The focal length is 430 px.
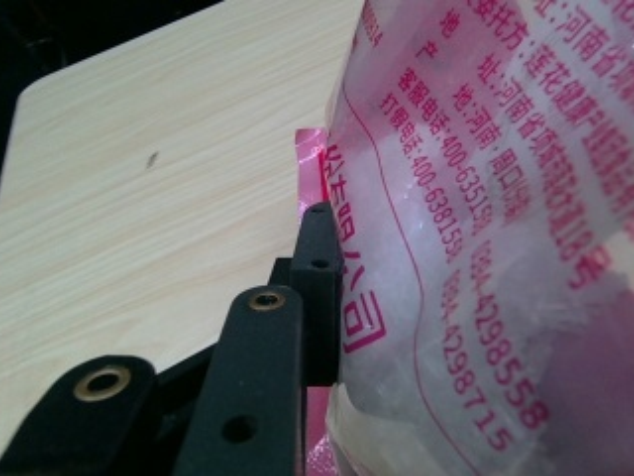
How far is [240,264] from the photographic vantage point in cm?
21.8

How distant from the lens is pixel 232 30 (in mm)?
392

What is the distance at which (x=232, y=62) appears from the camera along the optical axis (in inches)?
13.94

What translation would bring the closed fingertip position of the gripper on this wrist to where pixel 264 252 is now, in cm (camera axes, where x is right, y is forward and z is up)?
(-4.6, 10.8, -0.5)

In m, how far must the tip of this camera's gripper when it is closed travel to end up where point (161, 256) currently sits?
0.163

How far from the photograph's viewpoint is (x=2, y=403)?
208mm

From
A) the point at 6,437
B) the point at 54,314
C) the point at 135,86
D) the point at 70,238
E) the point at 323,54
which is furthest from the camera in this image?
the point at 135,86

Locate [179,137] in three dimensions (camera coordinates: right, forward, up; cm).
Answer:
(-9.3, 30.4, 6.8)

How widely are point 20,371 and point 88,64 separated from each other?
0.322 meters

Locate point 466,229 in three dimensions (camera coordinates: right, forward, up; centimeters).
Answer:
(2.3, 6.4, 0.1)

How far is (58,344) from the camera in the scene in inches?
8.67

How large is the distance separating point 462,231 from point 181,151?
0.854 ft

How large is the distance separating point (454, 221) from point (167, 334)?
0.171 m

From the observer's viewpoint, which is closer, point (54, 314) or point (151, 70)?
point (54, 314)

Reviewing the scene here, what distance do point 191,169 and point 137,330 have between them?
0.109m

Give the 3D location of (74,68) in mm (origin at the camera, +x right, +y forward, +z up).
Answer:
(-230, 432, 162)

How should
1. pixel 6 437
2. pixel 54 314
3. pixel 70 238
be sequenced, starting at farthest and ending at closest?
pixel 70 238 → pixel 54 314 → pixel 6 437

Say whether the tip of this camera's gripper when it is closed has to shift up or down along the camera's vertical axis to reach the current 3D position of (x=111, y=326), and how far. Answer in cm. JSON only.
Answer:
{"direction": "down", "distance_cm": 4.1}

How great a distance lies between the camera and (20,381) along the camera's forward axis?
0.213 meters

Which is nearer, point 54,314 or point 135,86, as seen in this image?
point 54,314

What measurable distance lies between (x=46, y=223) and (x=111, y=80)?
0.167m

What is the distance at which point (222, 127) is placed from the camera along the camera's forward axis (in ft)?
0.977

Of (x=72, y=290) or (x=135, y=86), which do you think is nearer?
(x=72, y=290)

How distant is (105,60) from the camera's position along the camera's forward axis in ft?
1.387

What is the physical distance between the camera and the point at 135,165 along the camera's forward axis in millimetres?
298

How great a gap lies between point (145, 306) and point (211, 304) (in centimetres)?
3.5
